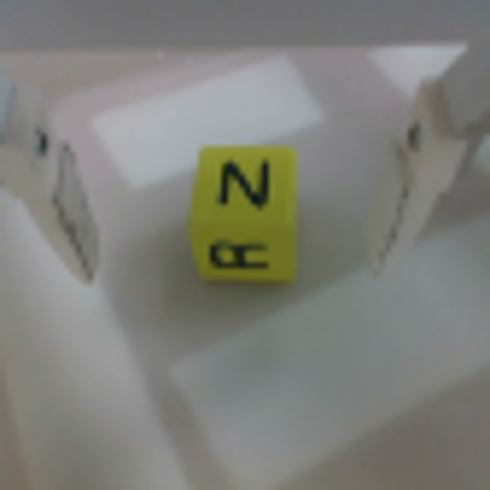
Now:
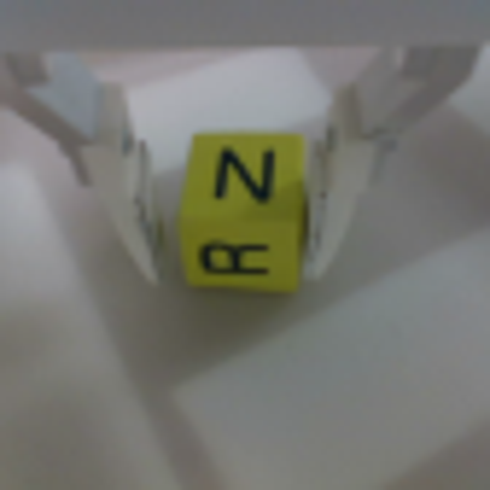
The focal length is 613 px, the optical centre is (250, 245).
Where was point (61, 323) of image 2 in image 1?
[76, 307]
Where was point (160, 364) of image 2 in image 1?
[157, 342]
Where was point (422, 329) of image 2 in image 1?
[380, 316]
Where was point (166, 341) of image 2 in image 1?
[162, 323]
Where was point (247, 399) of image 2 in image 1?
[228, 372]
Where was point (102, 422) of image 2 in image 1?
[108, 389]
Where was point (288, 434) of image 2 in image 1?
[260, 401]
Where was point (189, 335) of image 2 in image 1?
[182, 318]
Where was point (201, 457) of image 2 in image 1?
[187, 418]
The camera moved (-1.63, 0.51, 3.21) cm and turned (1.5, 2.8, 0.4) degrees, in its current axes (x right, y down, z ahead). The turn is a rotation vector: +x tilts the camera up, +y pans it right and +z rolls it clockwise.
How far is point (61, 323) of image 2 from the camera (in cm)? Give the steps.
Same point in image 1: (76, 307)
Lens distortion: small
With the camera's turn undone = (76, 307) rotated by (-1.5, -2.8, -0.4) degrees = (43, 326)
Parallax in x = 43 − 61 = -18 px
Pixels from centre = 43 − 250 = -207 px
Depth = (focal length × move right − pixels from centre × move ahead) / parallax = (613 × (-1.63) − (-207) × 3.21) / (-18) = (-999.19 − (-664.47)) / (-18) = -334.72 / (-18) = 18.6 cm
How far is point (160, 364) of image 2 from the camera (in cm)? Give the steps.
Same point in image 1: (157, 342)
Lens distortion: small
With the camera's turn undone = (157, 342) rotated by (-1.5, -2.8, -0.4) degrees = (126, 360)
Parallax in x = 126 − 160 = -34 px
Pixels from centre = 126 − 250 = -124 px
Depth = (focal length × move right − pixels from centre × move ahead) / parallax = (613 × (-1.63) − (-124) × 3.21) / (-34) = (-999.19 − (-398.04)) / (-34) = -601.15 / (-34) = 17.7 cm
